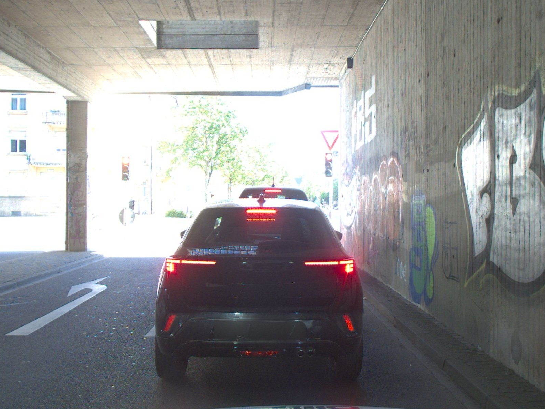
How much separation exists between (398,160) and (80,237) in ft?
32.5

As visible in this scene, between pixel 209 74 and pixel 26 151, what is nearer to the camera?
pixel 209 74

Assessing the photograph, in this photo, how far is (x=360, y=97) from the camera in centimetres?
1262

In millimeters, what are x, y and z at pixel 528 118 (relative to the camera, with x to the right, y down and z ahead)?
(2167, -690, 4597)

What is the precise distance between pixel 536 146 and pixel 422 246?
337 cm

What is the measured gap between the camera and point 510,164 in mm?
4904

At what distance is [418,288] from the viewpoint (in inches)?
312

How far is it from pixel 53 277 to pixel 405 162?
23.0ft

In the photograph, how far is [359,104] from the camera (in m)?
12.7

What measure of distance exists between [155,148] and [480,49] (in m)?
58.1

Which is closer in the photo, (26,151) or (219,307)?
(219,307)

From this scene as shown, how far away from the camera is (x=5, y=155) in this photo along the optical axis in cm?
4744

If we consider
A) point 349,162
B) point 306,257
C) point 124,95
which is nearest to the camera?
point 306,257

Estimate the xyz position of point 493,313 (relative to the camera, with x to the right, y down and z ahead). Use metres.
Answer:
(2.15, 1.01, 5.30)

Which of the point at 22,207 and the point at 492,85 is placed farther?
the point at 22,207

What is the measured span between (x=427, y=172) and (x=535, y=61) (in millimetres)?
3048

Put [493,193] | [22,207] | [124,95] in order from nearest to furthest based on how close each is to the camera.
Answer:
[493,193] < [124,95] < [22,207]

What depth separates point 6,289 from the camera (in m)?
9.24

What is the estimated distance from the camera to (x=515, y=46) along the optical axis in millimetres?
4808

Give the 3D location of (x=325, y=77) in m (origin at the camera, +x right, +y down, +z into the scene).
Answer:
(1.51, -3.47, 15.70)

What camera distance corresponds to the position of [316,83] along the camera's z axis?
1651cm

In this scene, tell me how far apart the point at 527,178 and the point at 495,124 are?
81 centimetres

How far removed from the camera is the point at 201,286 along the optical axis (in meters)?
4.48
